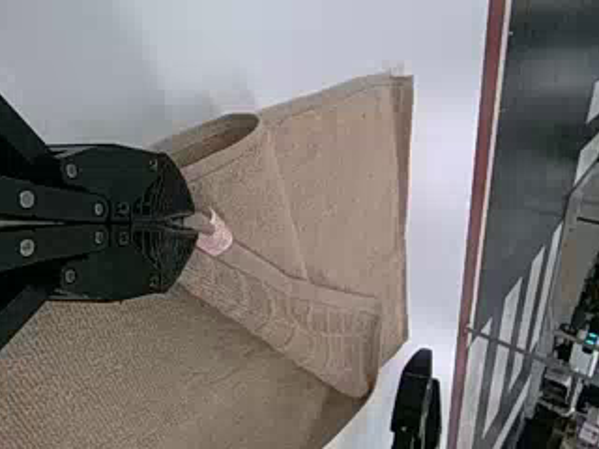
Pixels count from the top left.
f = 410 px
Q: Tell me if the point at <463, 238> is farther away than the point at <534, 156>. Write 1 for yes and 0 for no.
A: 0
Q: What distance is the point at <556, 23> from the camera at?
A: 3.36 m.
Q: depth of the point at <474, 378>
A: 4.02 m.
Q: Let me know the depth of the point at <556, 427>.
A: 8.08 m.
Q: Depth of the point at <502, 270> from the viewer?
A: 3.93 m.
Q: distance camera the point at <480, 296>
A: 3.59 m.
